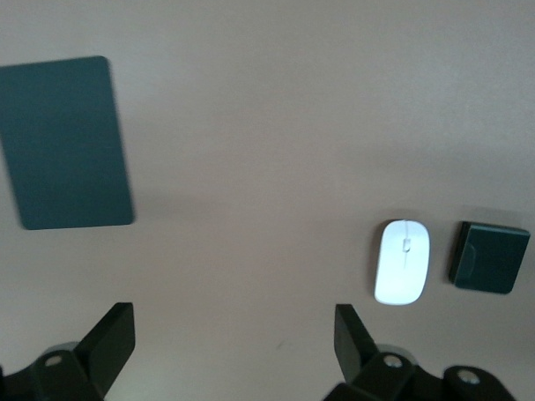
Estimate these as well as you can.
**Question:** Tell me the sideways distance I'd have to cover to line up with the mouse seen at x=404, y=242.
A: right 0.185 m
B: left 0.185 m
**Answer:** A

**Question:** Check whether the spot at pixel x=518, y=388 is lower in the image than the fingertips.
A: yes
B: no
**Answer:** A

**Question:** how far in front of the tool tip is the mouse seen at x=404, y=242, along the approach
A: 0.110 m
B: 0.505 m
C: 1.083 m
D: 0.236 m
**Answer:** D

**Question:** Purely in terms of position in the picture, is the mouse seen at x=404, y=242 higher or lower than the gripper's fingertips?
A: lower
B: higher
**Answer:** B

